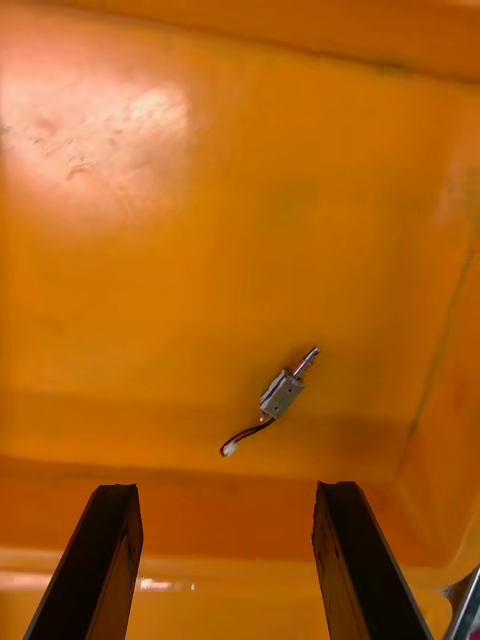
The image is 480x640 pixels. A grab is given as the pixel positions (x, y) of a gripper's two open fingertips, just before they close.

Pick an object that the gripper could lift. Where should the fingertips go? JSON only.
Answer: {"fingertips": [[268, 362], [312, 391]]}

